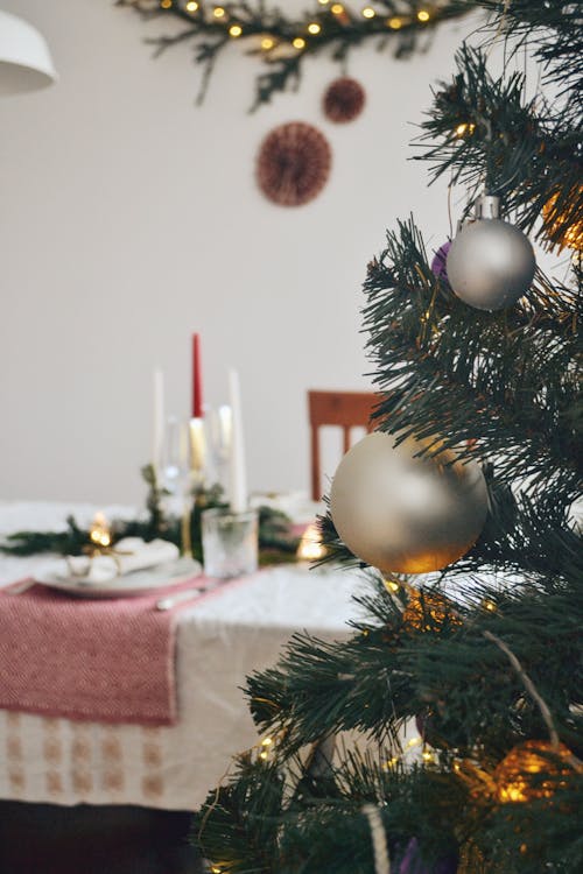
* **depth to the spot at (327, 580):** 2.37 m
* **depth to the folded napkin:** 2.32 m
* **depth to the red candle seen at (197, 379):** 2.57 m
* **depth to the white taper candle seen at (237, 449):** 2.54 m
